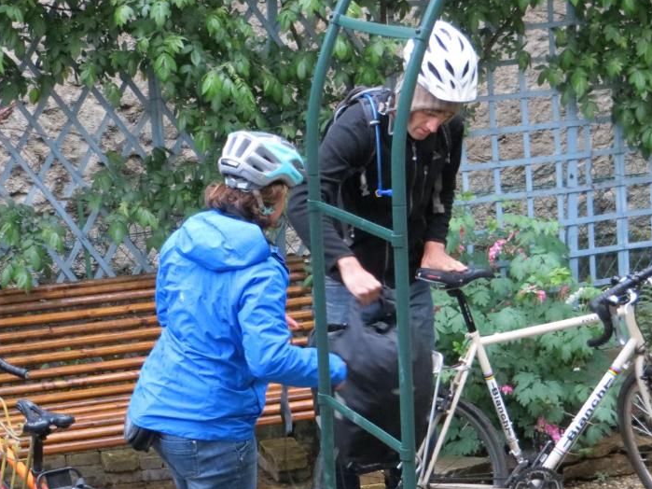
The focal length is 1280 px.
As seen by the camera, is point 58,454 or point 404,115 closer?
point 404,115

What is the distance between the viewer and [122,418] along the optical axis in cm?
501

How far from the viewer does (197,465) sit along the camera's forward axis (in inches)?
137

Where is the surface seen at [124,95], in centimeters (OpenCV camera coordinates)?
(-104, -77, 662)

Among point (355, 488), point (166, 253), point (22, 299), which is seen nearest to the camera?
point (166, 253)

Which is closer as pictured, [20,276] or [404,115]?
[404,115]

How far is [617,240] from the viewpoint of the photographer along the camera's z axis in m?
6.42

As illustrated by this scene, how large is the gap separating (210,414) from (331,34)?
106 cm

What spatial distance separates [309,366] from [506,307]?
217 cm

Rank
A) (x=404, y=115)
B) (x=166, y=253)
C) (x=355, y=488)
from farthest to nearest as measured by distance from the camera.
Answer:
(x=355, y=488) → (x=166, y=253) → (x=404, y=115)

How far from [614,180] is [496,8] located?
1.04 metres

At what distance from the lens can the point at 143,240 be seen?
6.49 m

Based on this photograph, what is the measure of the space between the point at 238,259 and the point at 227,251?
0.04 metres

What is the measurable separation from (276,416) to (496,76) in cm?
370

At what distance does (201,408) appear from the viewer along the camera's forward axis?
3.43 m

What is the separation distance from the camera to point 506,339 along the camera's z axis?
4693 millimetres

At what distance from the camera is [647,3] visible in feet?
19.7

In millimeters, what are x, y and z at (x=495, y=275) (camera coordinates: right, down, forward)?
(693, 128, 5214)

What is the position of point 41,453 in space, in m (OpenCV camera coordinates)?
(-0.85, 0.63, 3.81)

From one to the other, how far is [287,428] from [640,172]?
4.91 meters

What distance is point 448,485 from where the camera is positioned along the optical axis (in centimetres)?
470

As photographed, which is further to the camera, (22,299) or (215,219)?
(22,299)

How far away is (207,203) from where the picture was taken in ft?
11.7
